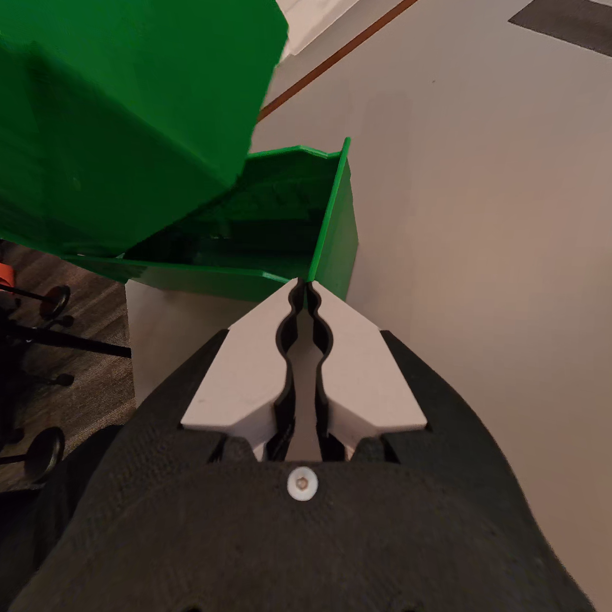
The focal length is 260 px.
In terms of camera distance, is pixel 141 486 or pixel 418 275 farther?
pixel 418 275

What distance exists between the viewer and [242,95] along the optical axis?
95 millimetres

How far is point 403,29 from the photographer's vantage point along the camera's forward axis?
345mm

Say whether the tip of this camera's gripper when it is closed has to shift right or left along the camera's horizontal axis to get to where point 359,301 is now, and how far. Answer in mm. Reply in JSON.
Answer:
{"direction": "right", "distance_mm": 49}

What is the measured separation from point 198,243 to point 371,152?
231 mm

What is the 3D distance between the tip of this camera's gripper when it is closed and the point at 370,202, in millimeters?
165

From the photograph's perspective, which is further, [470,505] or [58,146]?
[58,146]

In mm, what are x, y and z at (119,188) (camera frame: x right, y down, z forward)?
(-82, -52, 112)

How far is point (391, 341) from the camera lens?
0.09 metres

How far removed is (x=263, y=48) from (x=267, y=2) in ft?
0.05

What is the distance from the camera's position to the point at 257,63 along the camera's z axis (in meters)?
0.10

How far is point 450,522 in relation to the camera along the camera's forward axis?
4.5 centimetres

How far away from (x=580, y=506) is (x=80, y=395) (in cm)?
180.9

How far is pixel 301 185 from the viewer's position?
7.90 inches

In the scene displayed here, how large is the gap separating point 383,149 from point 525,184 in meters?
0.14

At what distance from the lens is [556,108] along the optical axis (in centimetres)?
23.1

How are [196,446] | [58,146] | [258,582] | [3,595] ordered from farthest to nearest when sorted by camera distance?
1. [3,595]
2. [58,146]
3. [196,446]
4. [258,582]

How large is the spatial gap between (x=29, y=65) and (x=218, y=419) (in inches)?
3.58

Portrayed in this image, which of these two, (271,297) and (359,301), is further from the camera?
(359,301)

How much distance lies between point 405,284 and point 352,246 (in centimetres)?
5.8

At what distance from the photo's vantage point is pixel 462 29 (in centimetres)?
30.5

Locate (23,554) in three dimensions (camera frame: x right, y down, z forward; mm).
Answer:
(-297, 262, 270)

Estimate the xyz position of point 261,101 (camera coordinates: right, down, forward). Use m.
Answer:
(-0.018, -0.081, 0.101)

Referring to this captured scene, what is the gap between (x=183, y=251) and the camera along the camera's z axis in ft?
1.04

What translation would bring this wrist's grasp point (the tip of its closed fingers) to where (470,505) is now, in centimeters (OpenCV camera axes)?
(2.9, 5.1, -10.6)

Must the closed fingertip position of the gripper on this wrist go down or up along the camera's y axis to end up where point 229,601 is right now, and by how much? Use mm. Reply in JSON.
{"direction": "down", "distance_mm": 57}

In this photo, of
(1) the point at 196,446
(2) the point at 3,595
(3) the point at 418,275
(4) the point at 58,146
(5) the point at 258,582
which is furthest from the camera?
(2) the point at 3,595
